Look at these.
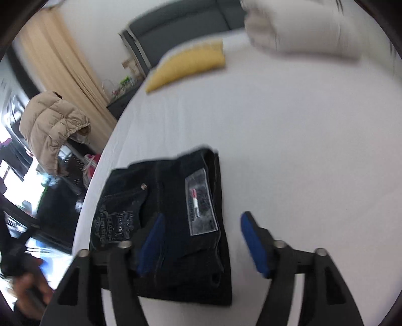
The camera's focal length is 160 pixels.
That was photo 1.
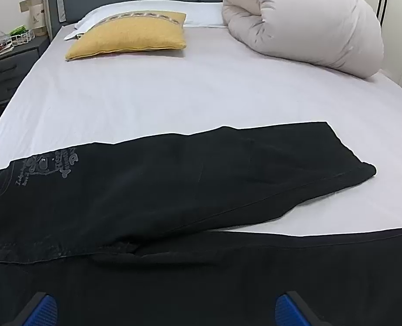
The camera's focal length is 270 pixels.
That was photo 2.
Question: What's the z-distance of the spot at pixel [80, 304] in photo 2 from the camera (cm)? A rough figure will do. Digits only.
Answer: 22

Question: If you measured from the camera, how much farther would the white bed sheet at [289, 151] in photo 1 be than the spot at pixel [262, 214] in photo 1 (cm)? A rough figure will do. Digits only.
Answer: 4

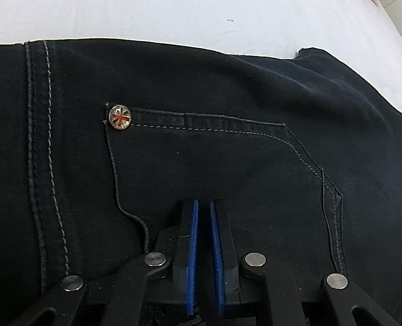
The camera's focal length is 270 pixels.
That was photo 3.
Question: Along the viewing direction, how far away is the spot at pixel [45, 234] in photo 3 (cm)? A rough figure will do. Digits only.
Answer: 8

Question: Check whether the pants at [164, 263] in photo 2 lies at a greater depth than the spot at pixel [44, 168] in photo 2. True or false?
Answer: False

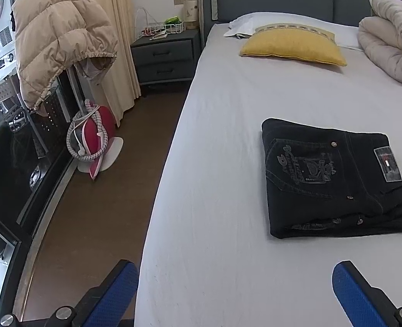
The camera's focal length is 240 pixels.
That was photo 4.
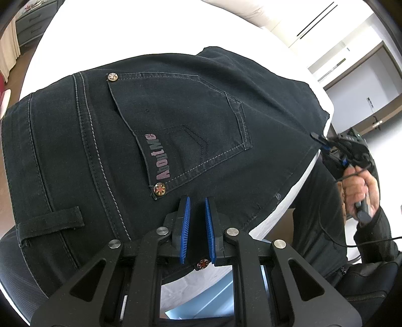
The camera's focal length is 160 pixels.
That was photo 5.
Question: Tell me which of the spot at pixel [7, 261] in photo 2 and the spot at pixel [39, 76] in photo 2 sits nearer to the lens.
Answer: spot at pixel [7, 261] in photo 2

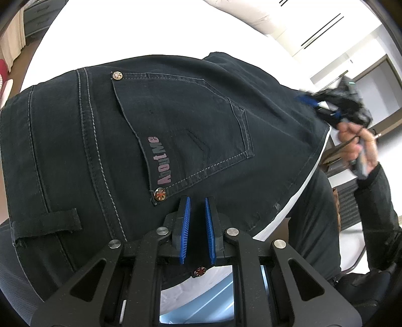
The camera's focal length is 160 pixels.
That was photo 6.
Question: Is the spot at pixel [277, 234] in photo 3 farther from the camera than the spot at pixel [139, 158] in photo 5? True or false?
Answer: True

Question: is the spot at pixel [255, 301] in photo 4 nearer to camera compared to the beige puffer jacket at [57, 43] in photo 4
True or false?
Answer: True

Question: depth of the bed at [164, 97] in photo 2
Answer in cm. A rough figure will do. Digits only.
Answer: 61

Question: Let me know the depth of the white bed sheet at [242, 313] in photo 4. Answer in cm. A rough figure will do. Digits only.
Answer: 25

